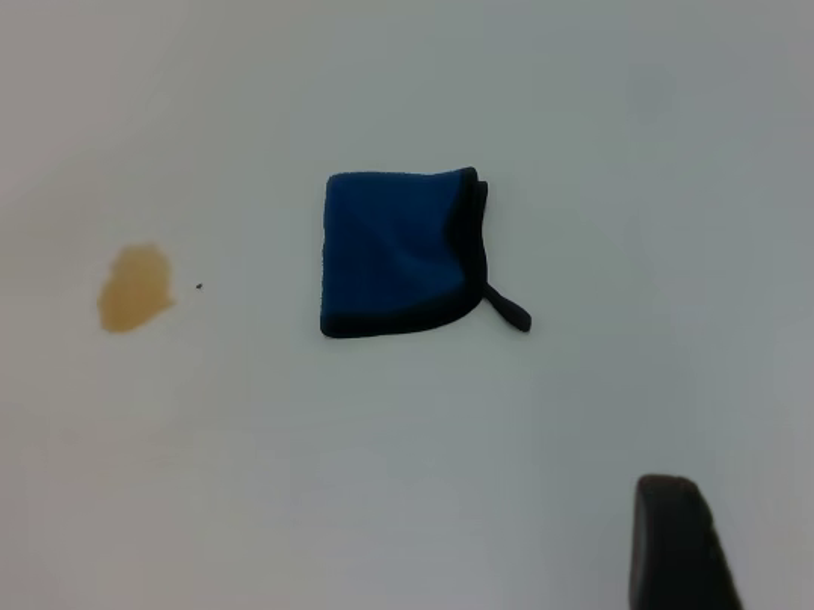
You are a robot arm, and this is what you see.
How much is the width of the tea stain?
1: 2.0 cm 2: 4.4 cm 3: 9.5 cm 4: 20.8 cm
2: 4.4 cm
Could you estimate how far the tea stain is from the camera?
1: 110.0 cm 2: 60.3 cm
2: 60.3 cm
